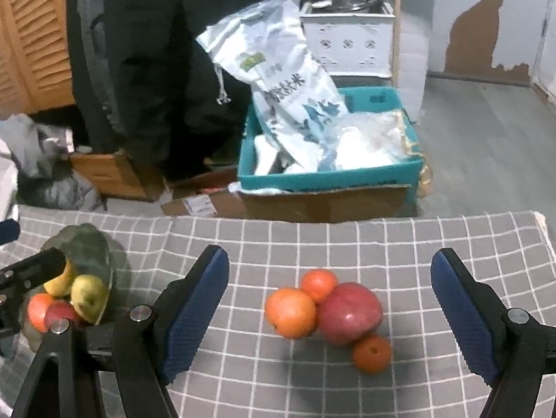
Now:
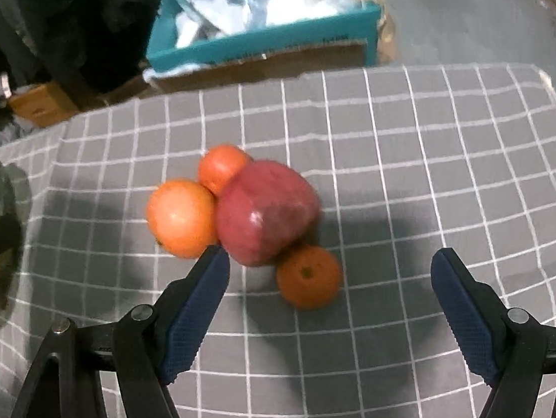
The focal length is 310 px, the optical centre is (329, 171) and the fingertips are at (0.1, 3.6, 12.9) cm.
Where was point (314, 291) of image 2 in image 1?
[377, 362]
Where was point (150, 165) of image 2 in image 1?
[254, 270]
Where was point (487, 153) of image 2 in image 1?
[490, 279]
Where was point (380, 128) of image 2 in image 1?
[420, 262]
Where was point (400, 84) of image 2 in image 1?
[435, 230]
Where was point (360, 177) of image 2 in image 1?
[405, 295]
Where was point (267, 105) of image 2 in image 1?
[346, 241]
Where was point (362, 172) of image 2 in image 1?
[406, 291]
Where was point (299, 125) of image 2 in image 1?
[367, 257]
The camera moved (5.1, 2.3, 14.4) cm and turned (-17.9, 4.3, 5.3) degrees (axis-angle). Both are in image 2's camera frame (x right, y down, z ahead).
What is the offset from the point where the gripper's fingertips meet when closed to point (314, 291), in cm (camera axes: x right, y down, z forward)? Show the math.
In image 1: (377, 362)
Lens distortion: too large to triangulate
Depth by eye ≈ 19.0 cm
Right of the camera ≈ -1.0 cm
Down from the camera ≈ 7.8 cm
From the fingertips = (right, down, depth) − fingertips = (-1.0, 7.8, 19.0) − (0.1, 3.6, 12.9) = (-1.1, 4.2, 6.1) cm
Between the fingers? no
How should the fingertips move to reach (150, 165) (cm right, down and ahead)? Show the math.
In image 1: (254, 270)
Lens distortion: too large to triangulate
Depth by eye ≈ 27.0 cm
Right of the camera ≈ -17.7 cm
Down from the camera ≈ -0.6 cm
From the fingertips = (right, down, depth) − fingertips = (-17.7, -0.6, 27.0) − (0.1, 3.6, 12.9) = (-17.8, -4.2, 14.1) cm
Between the fingers? no
